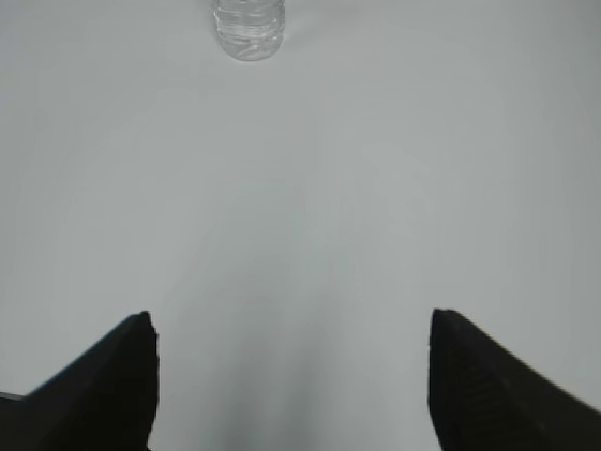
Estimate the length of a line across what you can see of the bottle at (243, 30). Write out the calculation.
Physical size ≈ 6.3 cm
Edge pixels: (216, 30), (283, 30)
Apparent size = 283 − 216 = 67 px
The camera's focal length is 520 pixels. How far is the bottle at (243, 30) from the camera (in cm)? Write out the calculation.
Distance = focal length × physical size ÷ apparent size = 520 × 6.3 ÷ 67 = 48.9 cm
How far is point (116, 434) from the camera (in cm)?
9.4
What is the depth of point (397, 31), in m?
0.537
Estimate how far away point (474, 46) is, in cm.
52.2
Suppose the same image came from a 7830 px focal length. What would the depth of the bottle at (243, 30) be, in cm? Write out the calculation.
Distance = focal length × physical size ÷ apparent size = 7830 × 6.3 ÷ 67 = 736.3 cm
